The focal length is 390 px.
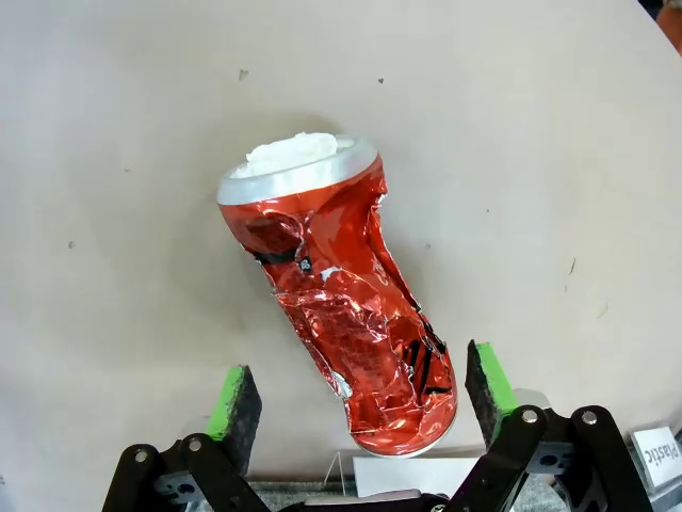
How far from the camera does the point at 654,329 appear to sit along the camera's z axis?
0.821 ft

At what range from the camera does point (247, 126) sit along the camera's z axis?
0.428 ft

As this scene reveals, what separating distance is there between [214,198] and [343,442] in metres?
0.15

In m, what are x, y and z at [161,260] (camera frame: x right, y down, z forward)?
(-0.071, 0.000, 0.142)

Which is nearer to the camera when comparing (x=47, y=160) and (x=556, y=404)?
(x=47, y=160)

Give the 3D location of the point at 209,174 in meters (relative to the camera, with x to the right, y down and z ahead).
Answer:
(-0.048, -0.032, 0.134)

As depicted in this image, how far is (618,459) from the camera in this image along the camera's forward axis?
6.5 cm

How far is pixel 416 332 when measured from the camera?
0.430ft

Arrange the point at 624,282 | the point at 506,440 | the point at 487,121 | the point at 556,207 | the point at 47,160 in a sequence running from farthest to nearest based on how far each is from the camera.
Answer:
the point at 624,282 → the point at 556,207 → the point at 487,121 → the point at 47,160 → the point at 506,440

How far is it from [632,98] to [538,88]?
3.12 inches

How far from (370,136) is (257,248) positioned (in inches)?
2.53

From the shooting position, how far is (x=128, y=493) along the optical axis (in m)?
0.07

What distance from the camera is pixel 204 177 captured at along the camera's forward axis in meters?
0.13

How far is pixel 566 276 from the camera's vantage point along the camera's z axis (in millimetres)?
195

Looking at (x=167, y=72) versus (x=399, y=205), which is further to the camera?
(x=399, y=205)

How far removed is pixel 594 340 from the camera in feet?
0.74

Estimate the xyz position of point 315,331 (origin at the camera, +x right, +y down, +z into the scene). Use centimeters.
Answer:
(-0.8, 2.3, 12.9)

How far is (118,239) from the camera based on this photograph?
0.439 ft

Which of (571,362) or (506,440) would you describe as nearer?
(506,440)

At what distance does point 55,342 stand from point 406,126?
18.2 cm

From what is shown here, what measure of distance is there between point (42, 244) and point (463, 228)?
183 millimetres

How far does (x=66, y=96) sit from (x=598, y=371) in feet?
1.18

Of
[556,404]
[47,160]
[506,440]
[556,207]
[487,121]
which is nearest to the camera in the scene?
[506,440]
